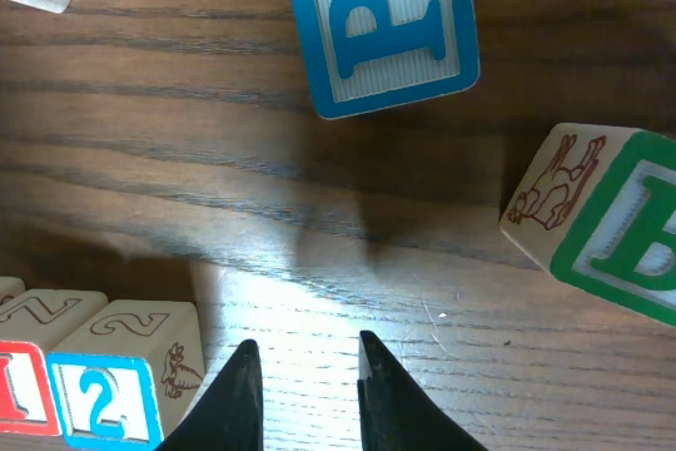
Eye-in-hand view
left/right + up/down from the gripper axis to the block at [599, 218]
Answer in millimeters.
56 right, then 41 up
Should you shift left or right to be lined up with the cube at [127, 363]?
left
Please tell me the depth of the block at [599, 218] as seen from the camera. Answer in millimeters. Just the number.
74
